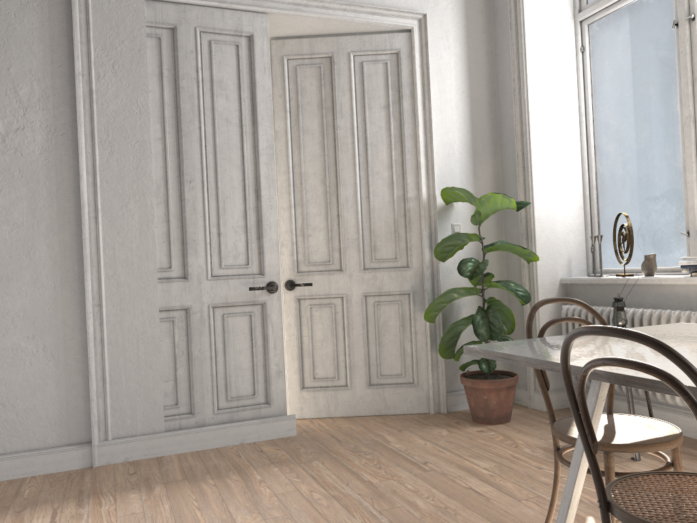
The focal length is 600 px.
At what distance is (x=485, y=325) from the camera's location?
3966 millimetres

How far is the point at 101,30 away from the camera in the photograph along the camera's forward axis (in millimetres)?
3632

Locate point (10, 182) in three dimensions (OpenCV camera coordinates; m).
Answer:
(-1.92, -0.48, 3.43)

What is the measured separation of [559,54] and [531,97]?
437 millimetres

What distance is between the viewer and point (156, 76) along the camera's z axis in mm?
3780

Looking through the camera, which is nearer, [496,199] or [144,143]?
[144,143]

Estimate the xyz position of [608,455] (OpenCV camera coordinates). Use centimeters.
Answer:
(88, 64, 204)

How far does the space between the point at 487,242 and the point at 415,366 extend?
3.62 ft

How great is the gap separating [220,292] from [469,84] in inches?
96.2

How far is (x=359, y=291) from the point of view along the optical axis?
4430mm

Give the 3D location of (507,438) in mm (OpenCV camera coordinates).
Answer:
(970, 1050, 3683)

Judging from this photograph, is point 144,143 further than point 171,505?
Yes

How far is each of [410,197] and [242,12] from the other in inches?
67.0

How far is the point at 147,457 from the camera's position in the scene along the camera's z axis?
3.64 meters

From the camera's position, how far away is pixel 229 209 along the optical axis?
12.9 ft

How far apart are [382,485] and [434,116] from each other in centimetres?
269

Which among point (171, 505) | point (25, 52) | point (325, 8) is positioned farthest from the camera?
point (325, 8)

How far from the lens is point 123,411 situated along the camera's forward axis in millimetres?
3625

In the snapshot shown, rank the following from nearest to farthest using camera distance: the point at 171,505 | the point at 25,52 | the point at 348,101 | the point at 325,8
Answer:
the point at 171,505, the point at 25,52, the point at 325,8, the point at 348,101

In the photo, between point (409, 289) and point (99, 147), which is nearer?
point (99, 147)

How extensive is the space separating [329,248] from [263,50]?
4.72ft

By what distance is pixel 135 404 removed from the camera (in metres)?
3.65

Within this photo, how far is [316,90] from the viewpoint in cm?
446
